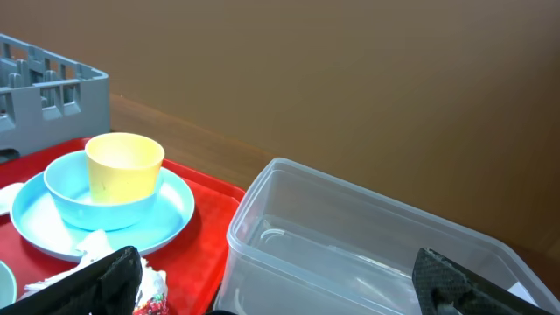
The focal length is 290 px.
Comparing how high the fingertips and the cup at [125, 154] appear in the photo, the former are lower.
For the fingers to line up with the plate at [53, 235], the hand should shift 22.5 centimetres left.
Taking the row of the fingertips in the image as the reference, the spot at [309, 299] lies below it.
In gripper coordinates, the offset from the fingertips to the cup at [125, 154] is 16.8 centimetres left, 5.5 centimetres down and 20.9 centimetres forward.
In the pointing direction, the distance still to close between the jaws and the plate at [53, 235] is 14.9 centimetres.
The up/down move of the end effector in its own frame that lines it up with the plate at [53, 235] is 11.8 centimetres down.
